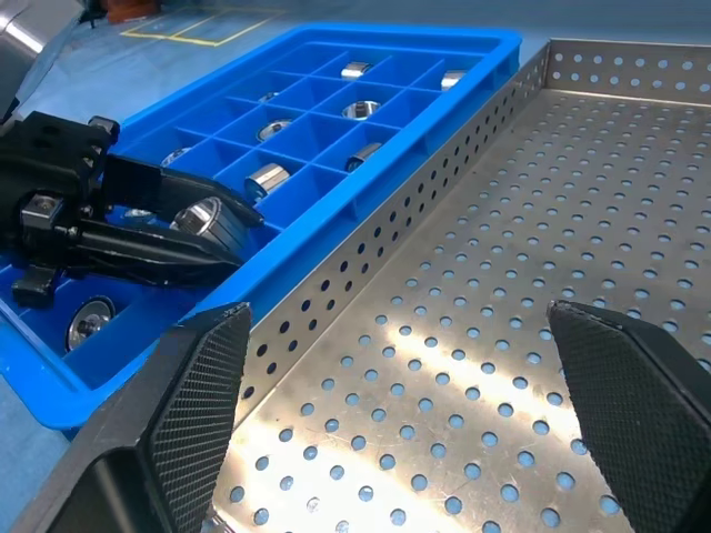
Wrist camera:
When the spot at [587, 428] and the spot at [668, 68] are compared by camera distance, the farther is the spot at [668, 68].
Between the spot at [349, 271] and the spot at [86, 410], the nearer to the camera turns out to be the spot at [86, 410].
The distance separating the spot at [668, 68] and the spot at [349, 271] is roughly 32 centimetres.
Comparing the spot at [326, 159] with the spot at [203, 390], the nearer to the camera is the spot at [203, 390].
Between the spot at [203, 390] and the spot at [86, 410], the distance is 11 centimetres.
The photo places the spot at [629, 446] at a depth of 7 centimetres.
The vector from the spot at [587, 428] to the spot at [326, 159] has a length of 26 centimetres.
